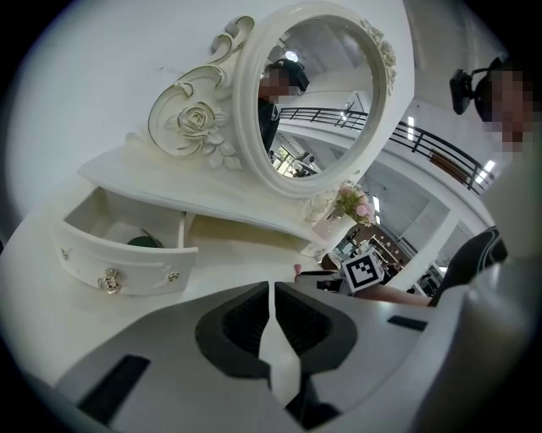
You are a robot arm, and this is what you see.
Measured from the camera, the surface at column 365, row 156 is 0.4 metres away.
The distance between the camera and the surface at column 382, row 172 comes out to 2.3 metres.
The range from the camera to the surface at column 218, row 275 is 0.2 metres.
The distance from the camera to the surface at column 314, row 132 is 3.5 metres.
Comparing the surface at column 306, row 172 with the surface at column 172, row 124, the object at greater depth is the surface at column 306, row 172.
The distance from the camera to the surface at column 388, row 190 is 2.8 metres.
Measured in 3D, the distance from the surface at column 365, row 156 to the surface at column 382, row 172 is 3.0 metres.
